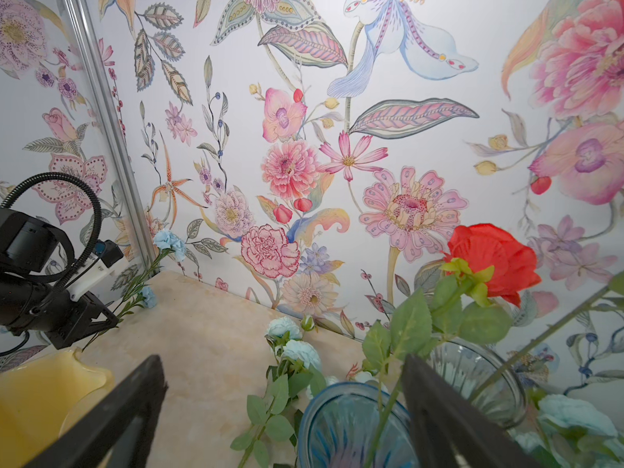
### Along the viewing direction, how far away is the purple-blue vase seen at (345, 426)? Reply in plain English.
The distance from the camera to the purple-blue vase seen at (345, 426) is 24.4cm.

### Along the viewing direction, how far away is the surface at (369, 89)? Reply in plain English.
The distance from the camera to the surface at (369, 89) is 39.1cm.

### Along the viewing direction, how far away is the surface at (567, 287)? Reply in plain English.
The distance from the camera to the surface at (567, 287) is 40.9cm.

### Along the viewing direction, how far away is the surface at (322, 256)? Reply in plain English.
The distance from the camera to the surface at (322, 256) is 53.6cm.

### Along the viewing direction, how far away is the surface at (75, 26)? Reply in plain English.
The distance from the camera to the surface at (75, 26) is 51.7cm.

